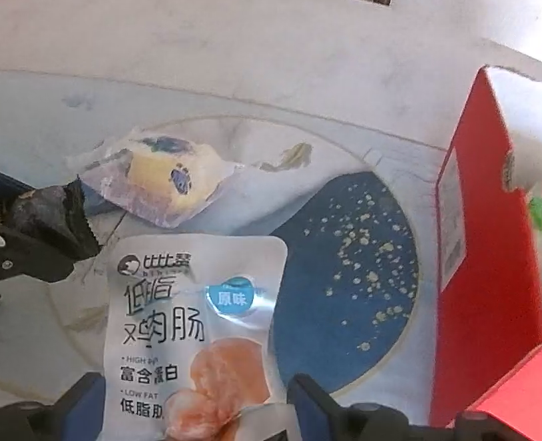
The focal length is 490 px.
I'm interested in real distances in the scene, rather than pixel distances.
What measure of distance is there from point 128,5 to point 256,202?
0.333m

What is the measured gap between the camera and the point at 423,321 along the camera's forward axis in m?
0.270

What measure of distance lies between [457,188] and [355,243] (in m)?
0.073

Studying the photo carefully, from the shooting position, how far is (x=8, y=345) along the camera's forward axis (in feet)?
0.757

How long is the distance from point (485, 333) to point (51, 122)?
0.332m

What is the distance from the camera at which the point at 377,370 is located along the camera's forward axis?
24.6cm

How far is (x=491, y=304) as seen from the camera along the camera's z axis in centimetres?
19.8

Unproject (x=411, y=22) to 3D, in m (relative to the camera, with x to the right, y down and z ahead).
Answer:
(0.172, -0.234, 0.544)

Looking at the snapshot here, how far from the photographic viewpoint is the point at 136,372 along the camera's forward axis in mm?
119

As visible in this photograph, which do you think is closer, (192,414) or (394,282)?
(192,414)

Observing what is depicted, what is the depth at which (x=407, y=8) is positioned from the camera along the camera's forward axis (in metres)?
1.114

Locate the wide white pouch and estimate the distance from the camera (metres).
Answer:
(192, 338), 0.122 metres

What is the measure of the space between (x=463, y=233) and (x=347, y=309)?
0.255 ft

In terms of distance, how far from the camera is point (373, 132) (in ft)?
1.260

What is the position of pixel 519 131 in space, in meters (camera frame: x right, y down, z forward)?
(0.166, -0.061, 0.297)

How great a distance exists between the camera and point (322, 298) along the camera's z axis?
275mm

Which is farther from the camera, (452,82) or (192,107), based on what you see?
(452,82)

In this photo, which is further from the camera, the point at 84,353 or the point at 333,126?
the point at 333,126
